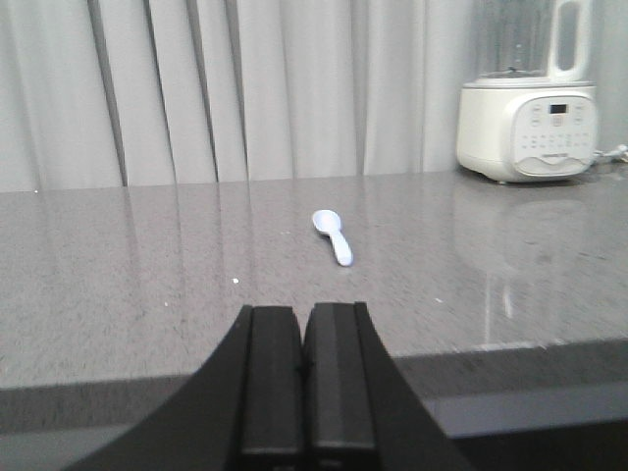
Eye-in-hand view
Q: is the spot at pixel (523,269) more distant from the lens than the spot at pixel (419,87)
A: No.
Q: Quick one: depth of the spot at pixel (311,158) in cm?
A: It's roughly 99.8 cm from the lens.
Q: Range to the spot at pixel (621,387) in cm?
A: It's roughly 40.6 cm from the lens.
